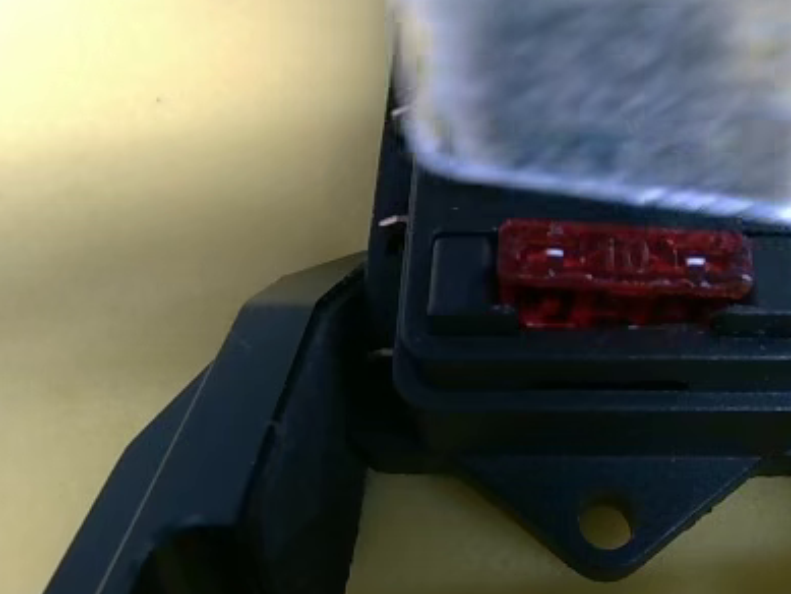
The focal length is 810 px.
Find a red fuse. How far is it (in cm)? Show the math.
Location: (570, 273)
Edges: (499, 271), (750, 284)
Size in the image = √((750 − 499)² + (284 − 271)²) = 251 px
True size ≈ 2.1 cm
Distance from the camera = focal length × true size / size in the image = 810 × 2.1 / 251 = 6.8 cm
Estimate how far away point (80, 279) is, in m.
0.10
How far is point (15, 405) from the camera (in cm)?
9.3
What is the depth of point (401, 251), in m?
0.08
